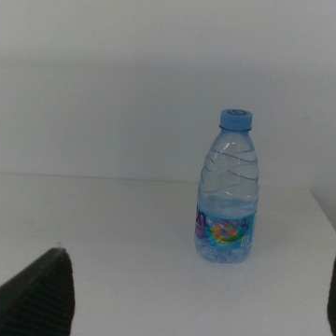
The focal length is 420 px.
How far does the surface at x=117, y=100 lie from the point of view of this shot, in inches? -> around 24.2 in
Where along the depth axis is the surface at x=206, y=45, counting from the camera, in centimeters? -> around 58.1 cm
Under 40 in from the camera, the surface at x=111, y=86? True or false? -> true
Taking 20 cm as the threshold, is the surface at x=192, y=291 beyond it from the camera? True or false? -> true
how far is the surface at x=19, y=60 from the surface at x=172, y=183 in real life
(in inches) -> around 11.2 in
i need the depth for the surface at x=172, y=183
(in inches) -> around 26.4 in
